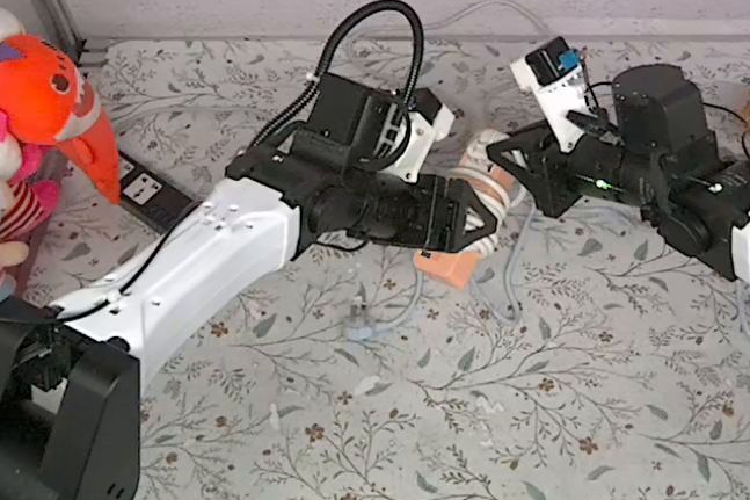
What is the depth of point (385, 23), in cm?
126.5
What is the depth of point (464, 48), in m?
1.247
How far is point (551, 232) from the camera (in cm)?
103.7
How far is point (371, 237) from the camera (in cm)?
76.7
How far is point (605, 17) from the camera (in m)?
1.270
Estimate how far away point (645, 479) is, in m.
0.857
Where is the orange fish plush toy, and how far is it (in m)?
(44, 99), 0.908 m
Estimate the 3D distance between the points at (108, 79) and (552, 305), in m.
0.686
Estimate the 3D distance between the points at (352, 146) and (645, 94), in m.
0.237
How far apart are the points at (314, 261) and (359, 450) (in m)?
0.231
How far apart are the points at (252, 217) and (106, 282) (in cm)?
10.8
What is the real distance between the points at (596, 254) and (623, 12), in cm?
40.5
